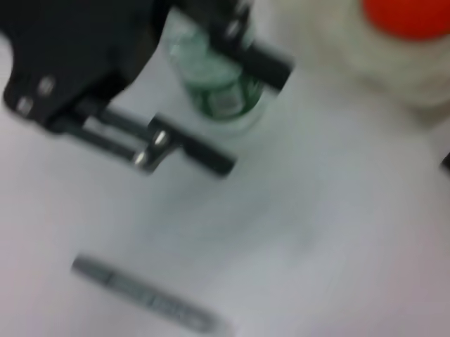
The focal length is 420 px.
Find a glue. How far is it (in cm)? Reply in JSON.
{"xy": [141, 295], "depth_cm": 30.9}
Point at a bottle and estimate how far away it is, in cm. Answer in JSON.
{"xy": [221, 98], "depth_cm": 29.1}
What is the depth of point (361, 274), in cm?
29.8
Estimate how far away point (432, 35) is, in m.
0.34
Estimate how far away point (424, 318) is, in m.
0.28
